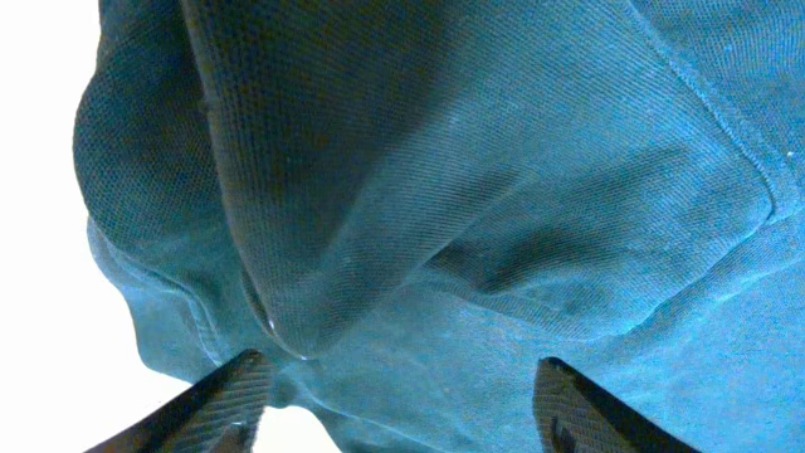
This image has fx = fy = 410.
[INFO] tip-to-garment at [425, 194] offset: 0.3 inches right, 1.0 inches up, 1.8 inches forward.
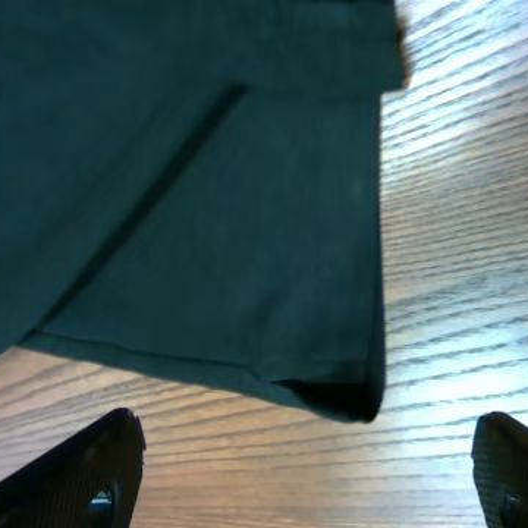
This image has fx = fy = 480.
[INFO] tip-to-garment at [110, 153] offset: 3.4 inches left, 1.1 inches up, 5.4 inches forward.
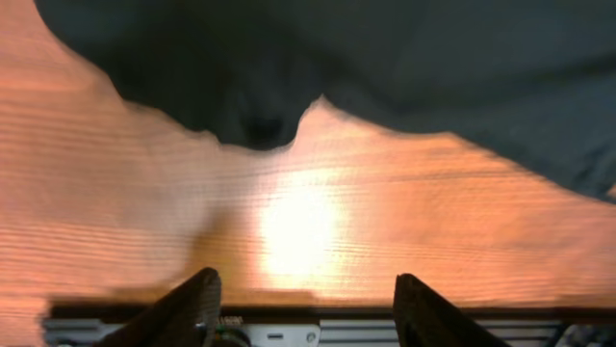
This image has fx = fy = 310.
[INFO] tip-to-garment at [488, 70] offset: 5.5 inches right, 1.5 inches up, 7.2 inches forward.
